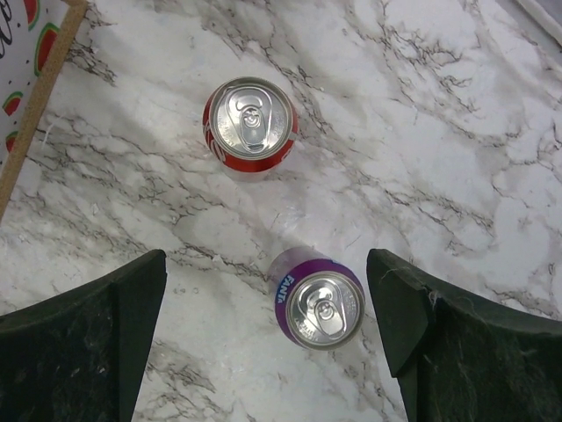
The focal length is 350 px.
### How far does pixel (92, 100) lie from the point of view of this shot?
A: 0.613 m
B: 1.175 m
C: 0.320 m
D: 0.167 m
C: 0.320 m

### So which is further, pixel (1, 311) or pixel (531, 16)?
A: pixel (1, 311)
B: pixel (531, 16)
B: pixel (531, 16)

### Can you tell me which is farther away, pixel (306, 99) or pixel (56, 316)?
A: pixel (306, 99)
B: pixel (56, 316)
A: pixel (306, 99)

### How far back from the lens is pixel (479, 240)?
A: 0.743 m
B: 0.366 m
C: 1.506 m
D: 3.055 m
B: 0.366 m

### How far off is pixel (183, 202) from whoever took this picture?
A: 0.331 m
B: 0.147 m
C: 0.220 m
A: 0.331 m

